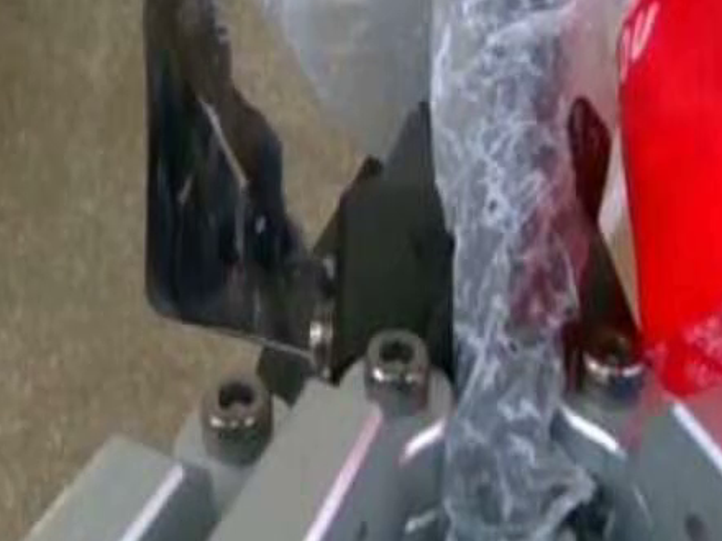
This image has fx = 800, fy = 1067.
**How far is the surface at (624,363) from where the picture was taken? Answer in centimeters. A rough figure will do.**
10 centimetres.

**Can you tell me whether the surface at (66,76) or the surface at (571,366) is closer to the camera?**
The surface at (571,366).

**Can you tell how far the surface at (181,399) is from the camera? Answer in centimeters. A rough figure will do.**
43 centimetres.

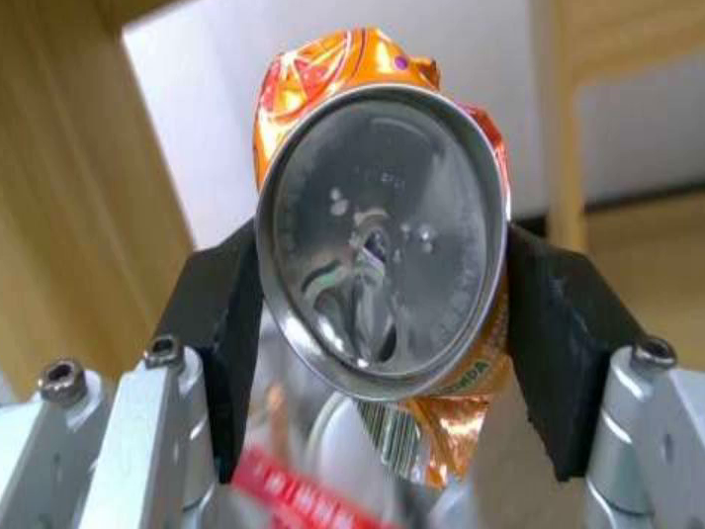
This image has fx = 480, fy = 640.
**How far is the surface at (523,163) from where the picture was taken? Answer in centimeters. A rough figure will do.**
103 centimetres.

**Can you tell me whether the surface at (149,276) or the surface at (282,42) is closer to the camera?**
The surface at (149,276).

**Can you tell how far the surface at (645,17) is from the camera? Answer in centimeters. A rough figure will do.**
43 centimetres.

